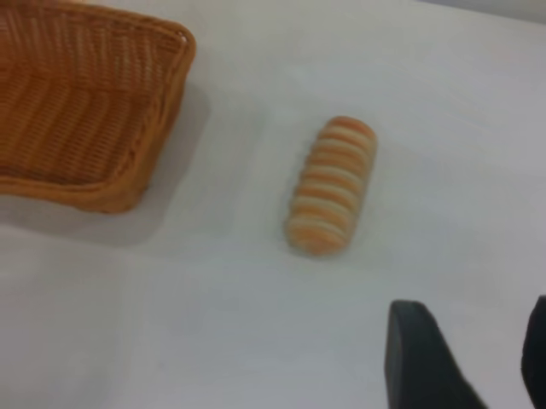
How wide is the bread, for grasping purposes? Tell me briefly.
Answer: My estimate is 6.2 cm.
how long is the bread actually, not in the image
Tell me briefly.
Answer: 14.1 cm end to end.
